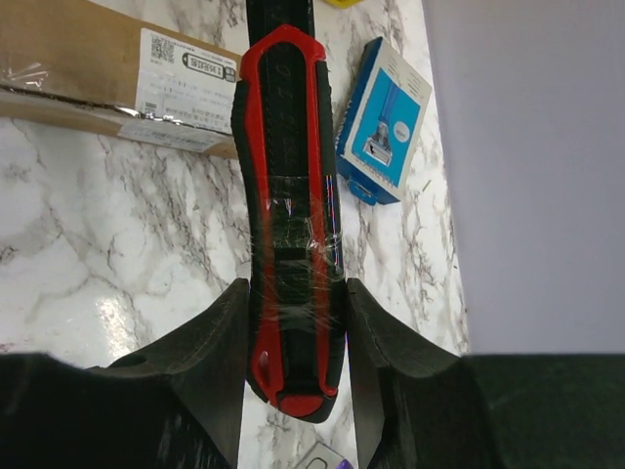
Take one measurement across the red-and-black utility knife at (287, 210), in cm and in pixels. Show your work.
Actual size ≈ 3.1 cm
Edges: (248, 213), (339, 208)
Apparent size = √((339 - 248)² + (213 - 208)²) = 91 px
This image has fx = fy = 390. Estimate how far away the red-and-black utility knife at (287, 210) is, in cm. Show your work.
Depth = focal length × actual size / apparent size = 390 × 3.1 / 91 = 13.3 cm
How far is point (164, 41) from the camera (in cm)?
28.7
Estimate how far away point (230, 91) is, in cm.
31.7
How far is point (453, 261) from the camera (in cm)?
64.7
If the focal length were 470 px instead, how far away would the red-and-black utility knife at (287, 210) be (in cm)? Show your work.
Depth = focal length × actual size / apparent size = 470 × 3.1 / 91 = 16.0 cm
